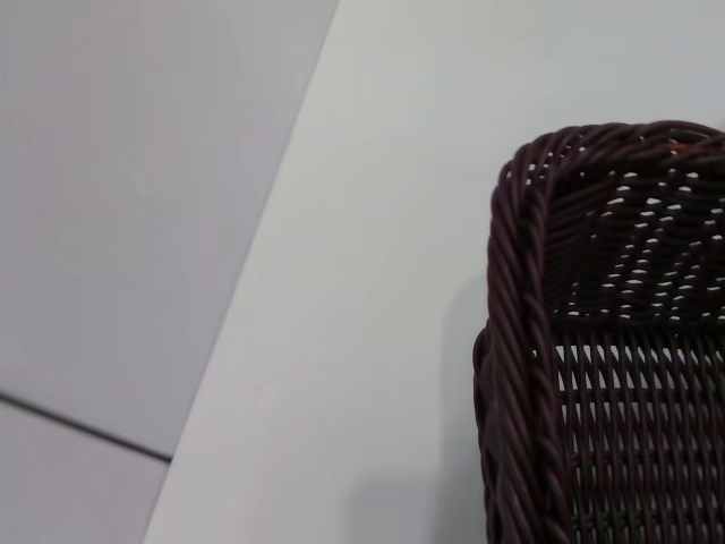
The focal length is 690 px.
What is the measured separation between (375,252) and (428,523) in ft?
0.575

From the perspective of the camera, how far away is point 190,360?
0.428m

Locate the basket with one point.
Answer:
(600, 339)

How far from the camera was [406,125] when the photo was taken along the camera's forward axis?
508 millimetres

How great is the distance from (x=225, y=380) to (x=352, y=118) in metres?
0.217

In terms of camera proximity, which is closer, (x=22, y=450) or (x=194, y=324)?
(x=22, y=450)

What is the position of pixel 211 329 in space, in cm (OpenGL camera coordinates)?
(-9.3, -3.5, -44.7)

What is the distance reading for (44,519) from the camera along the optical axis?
343 millimetres

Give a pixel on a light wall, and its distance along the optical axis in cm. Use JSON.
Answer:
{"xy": [113, 227], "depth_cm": 38.1}

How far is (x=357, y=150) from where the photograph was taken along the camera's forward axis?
19.81 inches

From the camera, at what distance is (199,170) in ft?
1.419

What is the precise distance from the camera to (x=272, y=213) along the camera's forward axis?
1.604ft

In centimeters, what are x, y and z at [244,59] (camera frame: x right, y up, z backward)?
(-7.5, 14.6, -46.8)

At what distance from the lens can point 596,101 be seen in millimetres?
489

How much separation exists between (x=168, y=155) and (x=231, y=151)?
58 millimetres

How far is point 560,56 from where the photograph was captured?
20.35 inches

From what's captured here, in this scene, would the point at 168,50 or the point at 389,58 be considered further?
the point at 389,58

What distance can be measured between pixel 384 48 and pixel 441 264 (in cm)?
19.6
